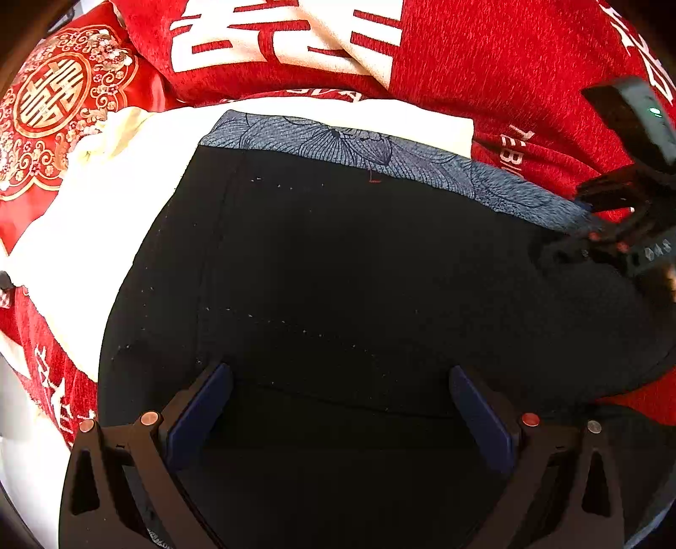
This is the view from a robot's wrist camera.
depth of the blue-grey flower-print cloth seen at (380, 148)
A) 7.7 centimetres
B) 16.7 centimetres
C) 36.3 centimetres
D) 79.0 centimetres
B
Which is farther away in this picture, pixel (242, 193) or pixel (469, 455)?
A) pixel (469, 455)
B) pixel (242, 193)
B
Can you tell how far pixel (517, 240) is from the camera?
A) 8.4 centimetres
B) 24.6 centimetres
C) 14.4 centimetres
C
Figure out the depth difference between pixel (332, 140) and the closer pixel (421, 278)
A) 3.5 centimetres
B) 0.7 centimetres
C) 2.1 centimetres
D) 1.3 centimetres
A
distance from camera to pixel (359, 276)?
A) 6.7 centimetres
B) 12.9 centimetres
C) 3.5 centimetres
B
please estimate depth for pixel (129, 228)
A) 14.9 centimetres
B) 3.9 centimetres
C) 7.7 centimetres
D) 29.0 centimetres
A
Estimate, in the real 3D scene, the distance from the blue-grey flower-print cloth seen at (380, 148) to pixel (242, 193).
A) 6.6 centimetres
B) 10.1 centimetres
B
